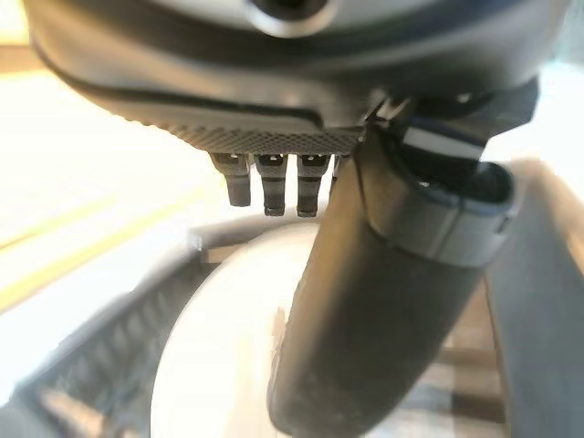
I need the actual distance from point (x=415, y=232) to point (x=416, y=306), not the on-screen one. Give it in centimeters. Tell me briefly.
Somewhere around 2.0 cm.
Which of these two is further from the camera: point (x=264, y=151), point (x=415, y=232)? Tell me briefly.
Looks like point (x=264, y=151).
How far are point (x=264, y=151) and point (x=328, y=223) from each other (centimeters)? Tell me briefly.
Somewhere around 3.0 cm.
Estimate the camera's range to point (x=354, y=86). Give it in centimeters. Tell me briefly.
Point (x=354, y=86) sits about 5.0 cm away.
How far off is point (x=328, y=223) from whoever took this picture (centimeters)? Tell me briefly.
7.0 cm or so.
